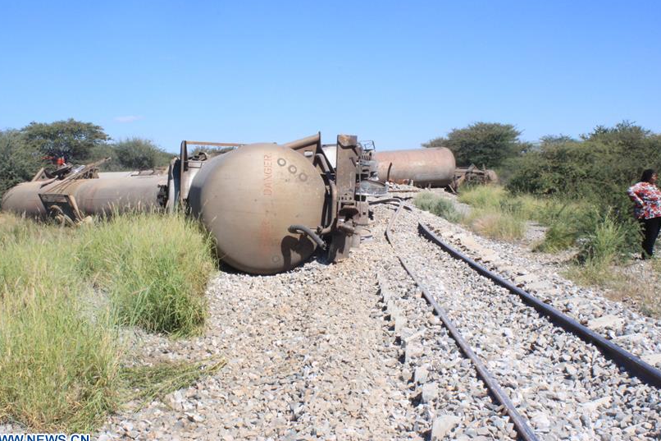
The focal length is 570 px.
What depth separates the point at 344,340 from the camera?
6.48 metres

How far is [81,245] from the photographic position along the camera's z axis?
871cm

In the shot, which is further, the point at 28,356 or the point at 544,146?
the point at 544,146

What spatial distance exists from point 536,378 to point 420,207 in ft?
54.5

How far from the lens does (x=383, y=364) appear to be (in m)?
5.97

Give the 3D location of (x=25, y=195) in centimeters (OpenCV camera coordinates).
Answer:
(-838, -70, 1558)

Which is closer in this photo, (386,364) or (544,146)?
(386,364)

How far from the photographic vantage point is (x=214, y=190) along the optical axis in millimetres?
9662

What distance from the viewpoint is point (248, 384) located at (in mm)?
5748

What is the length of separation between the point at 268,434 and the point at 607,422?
8.94 ft

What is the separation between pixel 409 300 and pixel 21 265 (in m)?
5.07

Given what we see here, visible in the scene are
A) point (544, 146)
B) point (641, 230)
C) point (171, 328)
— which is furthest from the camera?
point (544, 146)

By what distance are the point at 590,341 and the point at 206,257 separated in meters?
5.67

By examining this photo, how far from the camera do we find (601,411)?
4.75 metres

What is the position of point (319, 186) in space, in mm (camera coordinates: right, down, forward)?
(-196, -595, 10034)

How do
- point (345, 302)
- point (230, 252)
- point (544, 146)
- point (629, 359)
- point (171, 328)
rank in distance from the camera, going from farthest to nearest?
1. point (544, 146)
2. point (230, 252)
3. point (345, 302)
4. point (171, 328)
5. point (629, 359)

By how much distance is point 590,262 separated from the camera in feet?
35.1

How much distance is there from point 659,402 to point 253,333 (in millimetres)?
4505

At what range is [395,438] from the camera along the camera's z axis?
444 centimetres

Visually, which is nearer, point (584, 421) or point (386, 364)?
point (584, 421)

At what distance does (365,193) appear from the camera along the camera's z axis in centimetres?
1065

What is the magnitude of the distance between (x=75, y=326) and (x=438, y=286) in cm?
559

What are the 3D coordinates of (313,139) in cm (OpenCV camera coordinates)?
(-33, -157, 1099)
